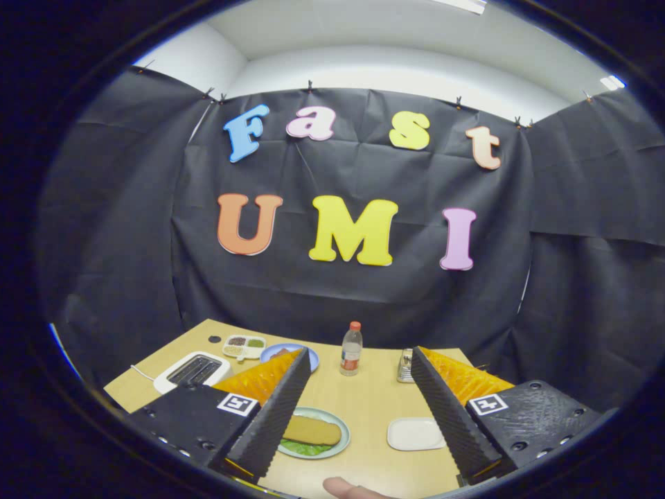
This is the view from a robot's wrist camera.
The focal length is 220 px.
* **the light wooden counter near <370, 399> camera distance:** 19.4in
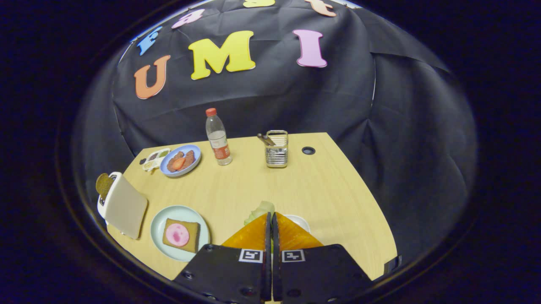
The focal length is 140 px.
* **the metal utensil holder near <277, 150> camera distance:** 18.1in
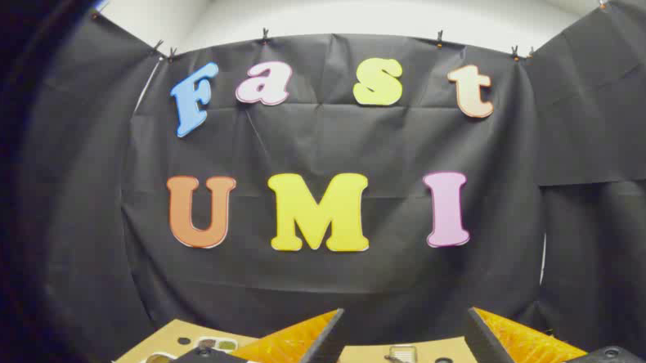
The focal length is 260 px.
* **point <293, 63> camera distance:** 41.1in
